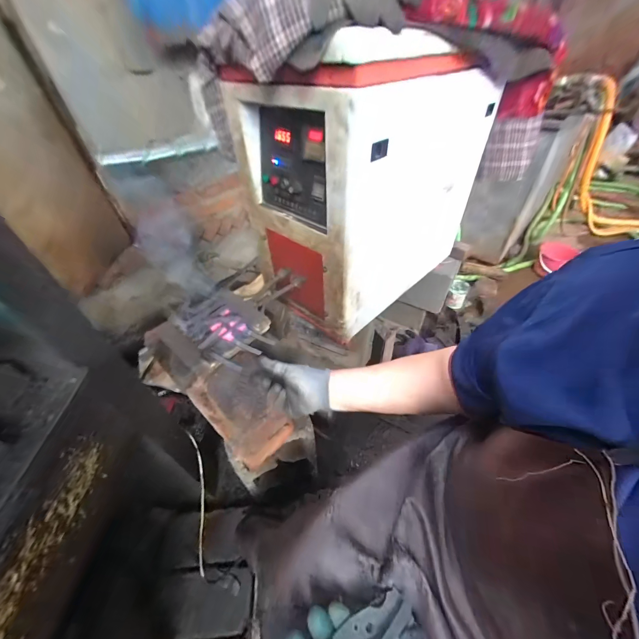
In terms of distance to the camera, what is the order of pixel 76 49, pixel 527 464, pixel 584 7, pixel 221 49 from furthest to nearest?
pixel 76 49 → pixel 584 7 → pixel 221 49 → pixel 527 464

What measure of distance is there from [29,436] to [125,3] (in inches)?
55.11

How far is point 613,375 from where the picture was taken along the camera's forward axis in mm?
167

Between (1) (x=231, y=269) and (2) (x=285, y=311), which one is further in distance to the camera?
(1) (x=231, y=269)

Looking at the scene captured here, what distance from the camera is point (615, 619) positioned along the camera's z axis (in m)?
0.132

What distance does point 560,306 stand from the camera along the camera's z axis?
20.8 cm

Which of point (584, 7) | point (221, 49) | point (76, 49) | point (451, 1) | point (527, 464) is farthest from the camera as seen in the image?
point (76, 49)

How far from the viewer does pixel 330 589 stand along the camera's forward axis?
325 millimetres

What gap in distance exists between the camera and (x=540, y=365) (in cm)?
20.0

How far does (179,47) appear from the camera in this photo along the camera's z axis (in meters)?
1.037

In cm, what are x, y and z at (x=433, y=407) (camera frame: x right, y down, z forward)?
(16.6, 12.8, 40.3)

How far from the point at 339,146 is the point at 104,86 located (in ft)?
4.422

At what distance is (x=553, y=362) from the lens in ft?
0.633

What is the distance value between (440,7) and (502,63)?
1.173 ft

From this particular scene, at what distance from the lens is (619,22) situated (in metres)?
0.623

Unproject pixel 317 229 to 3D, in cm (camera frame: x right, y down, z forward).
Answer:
(-0.5, -18.0, 55.6)

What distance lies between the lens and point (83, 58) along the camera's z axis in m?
1.040

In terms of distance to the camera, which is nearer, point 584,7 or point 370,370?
point 370,370

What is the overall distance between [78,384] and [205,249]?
1.109 metres

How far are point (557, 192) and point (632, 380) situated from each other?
2.405 m

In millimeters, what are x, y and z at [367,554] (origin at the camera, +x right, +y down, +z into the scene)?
(58, 283, 333)

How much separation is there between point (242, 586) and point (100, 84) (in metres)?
1.792
